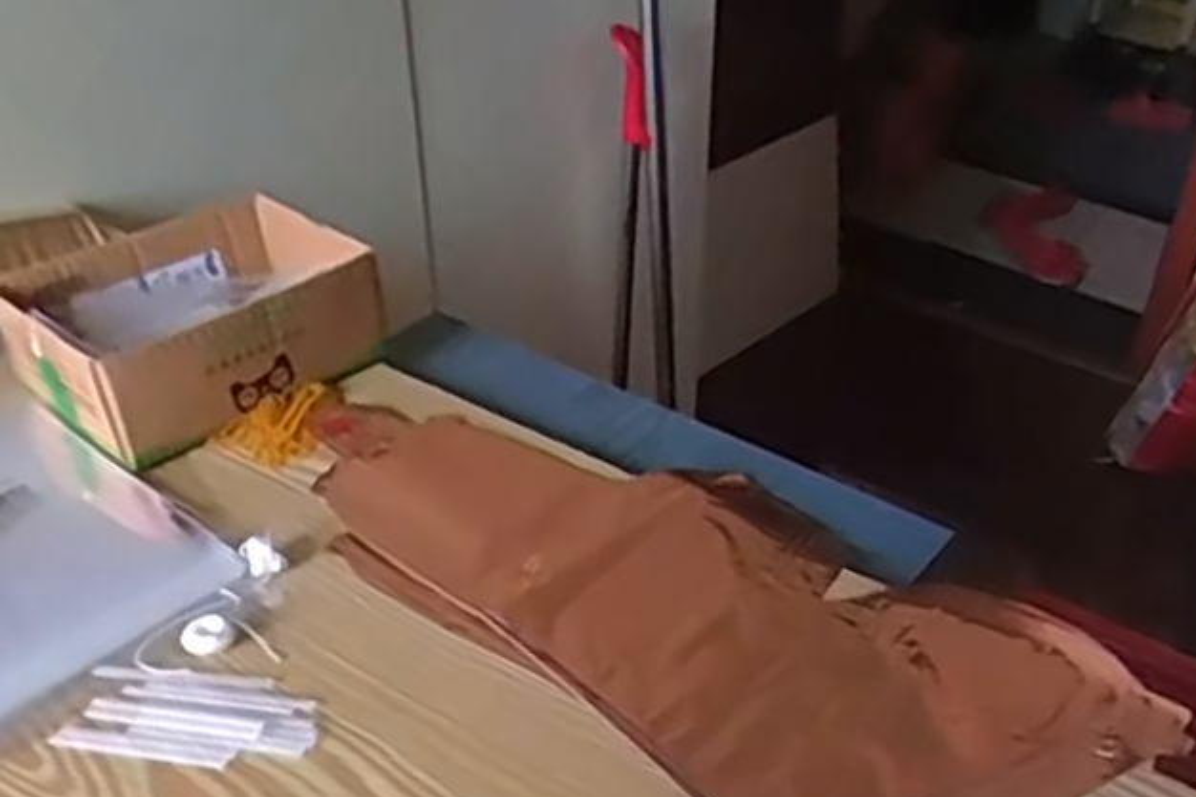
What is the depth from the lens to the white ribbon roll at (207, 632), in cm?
58.1
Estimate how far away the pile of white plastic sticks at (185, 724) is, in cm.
55.0
